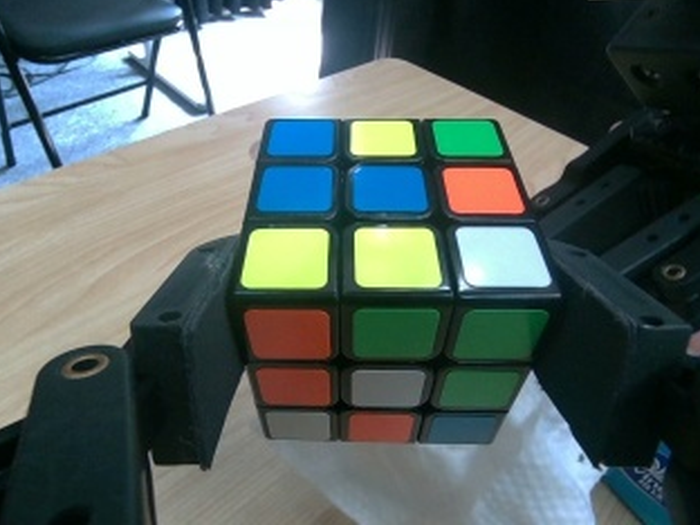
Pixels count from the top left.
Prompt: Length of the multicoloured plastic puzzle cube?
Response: 0.069 metres

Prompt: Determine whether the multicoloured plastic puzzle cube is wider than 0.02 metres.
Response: yes

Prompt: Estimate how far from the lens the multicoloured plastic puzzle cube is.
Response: 0.073 metres

